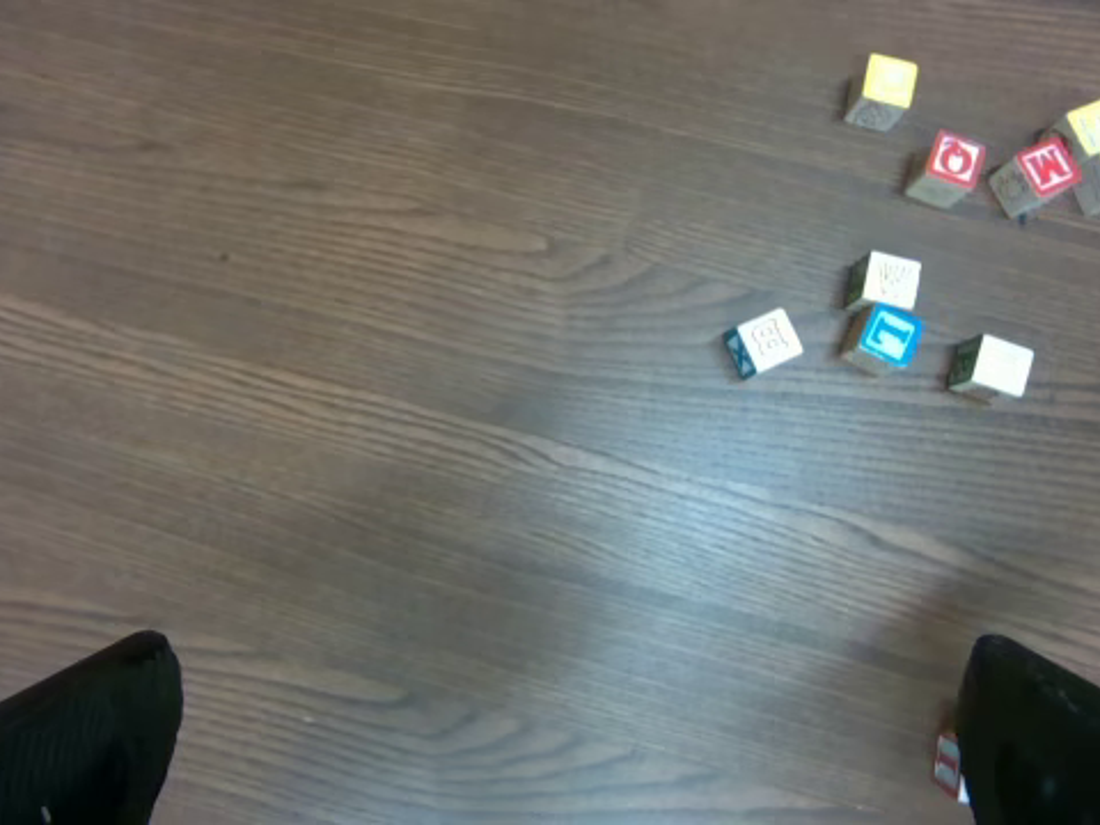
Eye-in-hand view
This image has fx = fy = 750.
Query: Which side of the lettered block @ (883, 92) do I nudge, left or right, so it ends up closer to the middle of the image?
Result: Right
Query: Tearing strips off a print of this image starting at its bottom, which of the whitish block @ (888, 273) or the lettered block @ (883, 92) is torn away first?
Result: The whitish block
